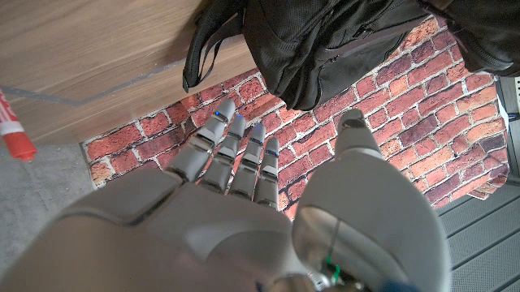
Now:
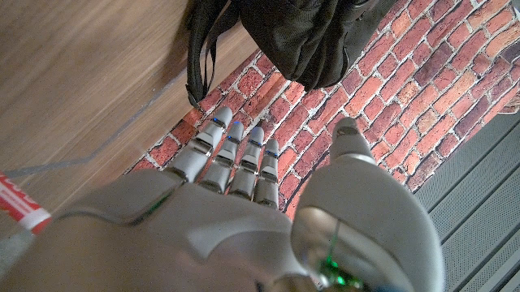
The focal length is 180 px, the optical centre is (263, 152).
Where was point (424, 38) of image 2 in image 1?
[416, 105]
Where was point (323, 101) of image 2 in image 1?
[312, 129]
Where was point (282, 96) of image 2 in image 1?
[276, 111]
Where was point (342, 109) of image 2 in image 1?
[327, 141]
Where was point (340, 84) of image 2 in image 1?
[332, 120]
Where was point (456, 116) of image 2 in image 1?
[428, 183]
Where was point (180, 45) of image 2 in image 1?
[188, 35]
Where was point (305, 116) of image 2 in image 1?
[293, 137]
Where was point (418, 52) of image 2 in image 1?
[407, 115]
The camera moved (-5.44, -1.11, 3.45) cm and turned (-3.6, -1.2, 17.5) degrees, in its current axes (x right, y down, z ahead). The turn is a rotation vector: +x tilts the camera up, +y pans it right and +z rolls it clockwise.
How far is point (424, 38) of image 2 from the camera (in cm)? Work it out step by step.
Match in image 1: (416, 105)
Lens distortion: small, but non-square pixels can throw off triangulation
Depth ≈ 71.7 cm
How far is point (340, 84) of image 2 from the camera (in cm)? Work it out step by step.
Match in image 1: (332, 120)
Lens distortion: small, but non-square pixels can throw off triangulation
Depth ≈ 68.3 cm
